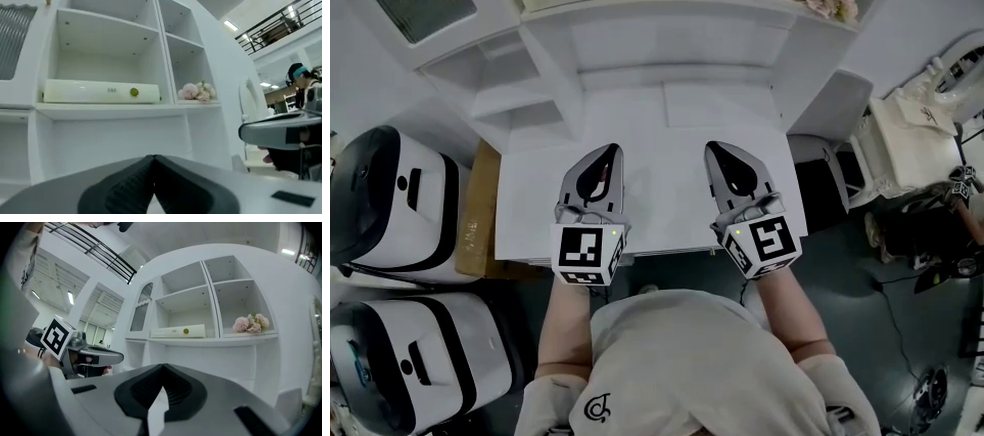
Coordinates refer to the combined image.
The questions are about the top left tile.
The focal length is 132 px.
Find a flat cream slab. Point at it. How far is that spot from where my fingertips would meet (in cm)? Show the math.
Where the fingertips would meet: pixel (160, 150), depth ≈ 11.0 cm
Flat cream slab: pixel (102, 92), depth ≈ 33.4 cm
Ahead = object depth - fingertip depth = 33.4 - 11.0 = 22.4 cm
Right of the fingertips ≈ -13.4 cm
Down from the fingertips ≈ -4.5 cm
Distance = √(ahead² + right² + down²) = √(22.4² + (-13.4)² + (-4.5)²) = 26.5 cm
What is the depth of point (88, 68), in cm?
56.2
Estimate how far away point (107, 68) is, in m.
0.608
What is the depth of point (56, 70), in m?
0.464
